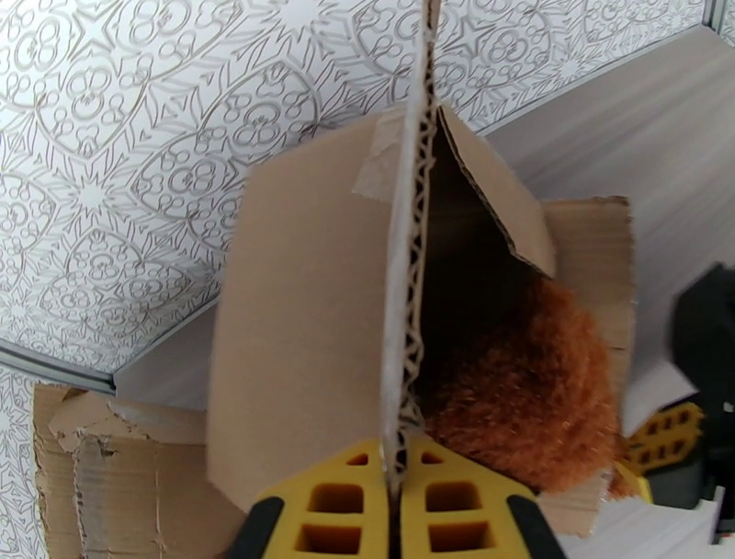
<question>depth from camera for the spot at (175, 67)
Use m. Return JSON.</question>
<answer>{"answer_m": 0.226}</answer>
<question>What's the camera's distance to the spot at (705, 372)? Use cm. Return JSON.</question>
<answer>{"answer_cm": 10.5}</answer>
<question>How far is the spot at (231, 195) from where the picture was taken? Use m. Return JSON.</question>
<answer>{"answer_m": 0.355}</answer>
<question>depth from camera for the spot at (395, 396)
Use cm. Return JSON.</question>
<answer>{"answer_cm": 7.0}</answer>
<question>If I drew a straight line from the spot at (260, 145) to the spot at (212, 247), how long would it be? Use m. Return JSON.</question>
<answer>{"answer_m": 0.142}</answer>
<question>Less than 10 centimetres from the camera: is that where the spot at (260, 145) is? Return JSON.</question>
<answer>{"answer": false}</answer>
